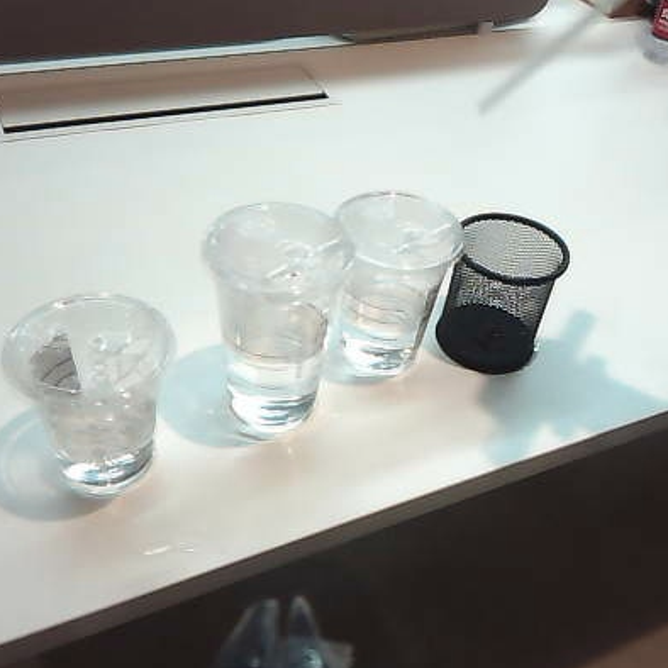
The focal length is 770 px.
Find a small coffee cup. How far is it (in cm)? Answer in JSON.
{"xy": [92, 384], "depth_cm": 44.8}
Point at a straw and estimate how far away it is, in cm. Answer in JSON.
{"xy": [543, 58], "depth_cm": 112.3}
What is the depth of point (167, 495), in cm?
51.2
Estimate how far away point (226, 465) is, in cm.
53.5
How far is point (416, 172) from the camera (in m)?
0.852
